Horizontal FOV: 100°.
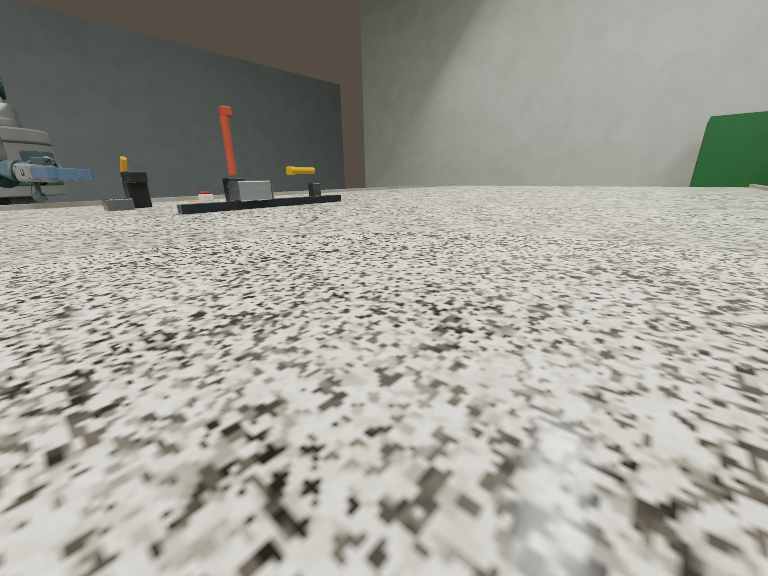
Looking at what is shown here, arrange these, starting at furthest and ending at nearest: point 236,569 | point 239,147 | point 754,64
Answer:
point 239,147
point 754,64
point 236,569

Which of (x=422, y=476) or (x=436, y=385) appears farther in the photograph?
(x=436, y=385)

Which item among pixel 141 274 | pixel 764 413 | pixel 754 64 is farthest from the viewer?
pixel 754 64

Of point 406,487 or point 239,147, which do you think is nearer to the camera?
point 406,487

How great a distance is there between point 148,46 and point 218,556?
770.3cm

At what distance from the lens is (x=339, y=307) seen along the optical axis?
0.199 metres

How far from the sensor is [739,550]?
2.69 inches

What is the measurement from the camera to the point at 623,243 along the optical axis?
371 mm

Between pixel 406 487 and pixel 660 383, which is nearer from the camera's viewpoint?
pixel 406 487

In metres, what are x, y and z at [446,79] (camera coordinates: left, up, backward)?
(-1.190, 3.970, -6.113)

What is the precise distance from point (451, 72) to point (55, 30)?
6114mm

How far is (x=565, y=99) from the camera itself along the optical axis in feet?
16.357

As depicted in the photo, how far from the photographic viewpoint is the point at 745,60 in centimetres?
376.7

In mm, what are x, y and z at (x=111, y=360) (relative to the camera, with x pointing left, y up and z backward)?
(122, -33, -144)

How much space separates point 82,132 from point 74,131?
9.1cm

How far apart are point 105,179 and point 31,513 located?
279.58 inches

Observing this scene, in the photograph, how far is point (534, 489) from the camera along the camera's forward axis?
0.270 feet

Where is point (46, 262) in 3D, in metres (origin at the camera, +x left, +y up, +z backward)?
(0.338, 0.026, -0.321)

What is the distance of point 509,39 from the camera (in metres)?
5.271

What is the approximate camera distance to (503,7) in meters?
5.213

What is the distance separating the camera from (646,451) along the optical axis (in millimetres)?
93

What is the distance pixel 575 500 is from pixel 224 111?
4.162 feet

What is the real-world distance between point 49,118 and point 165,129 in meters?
1.480
